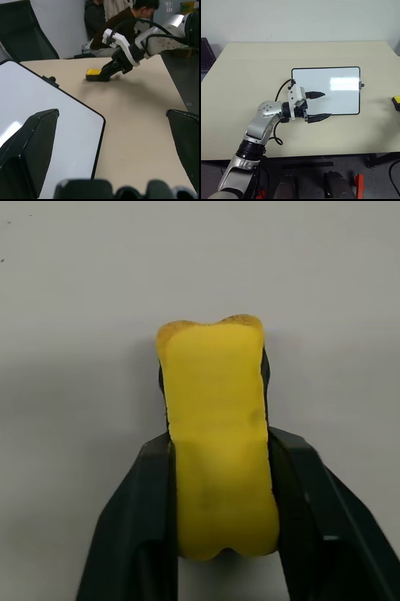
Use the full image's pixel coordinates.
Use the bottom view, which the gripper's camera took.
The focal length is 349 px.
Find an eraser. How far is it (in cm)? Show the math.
Pixel: (216, 439)
Endpoints: (208, 323), (227, 547)
Apparent size = √((227 - 208)² + (547 - 323)²) = 225 px
Actual size ≈ 5.7 cm
Distance from the camera = focal length × actual size / apparent size = 349 × 5.7 / 225 = 8.8 cm
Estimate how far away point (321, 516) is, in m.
0.063
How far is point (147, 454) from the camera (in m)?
0.078
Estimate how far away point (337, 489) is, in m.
0.067
